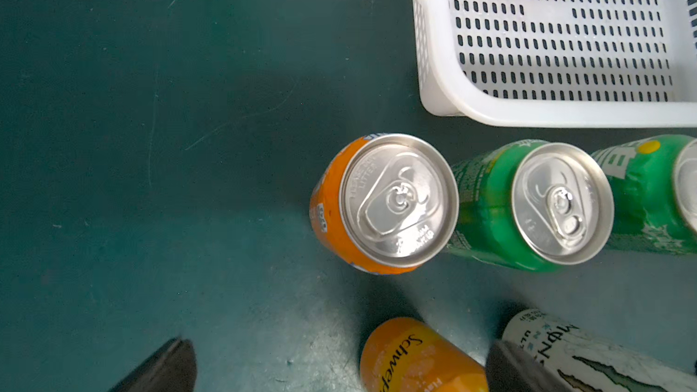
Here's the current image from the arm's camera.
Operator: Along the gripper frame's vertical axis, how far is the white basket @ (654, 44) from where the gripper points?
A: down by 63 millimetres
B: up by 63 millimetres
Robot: B
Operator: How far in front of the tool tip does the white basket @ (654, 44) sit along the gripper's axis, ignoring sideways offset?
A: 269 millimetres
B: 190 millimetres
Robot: A
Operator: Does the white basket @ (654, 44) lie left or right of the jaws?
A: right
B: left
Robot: A
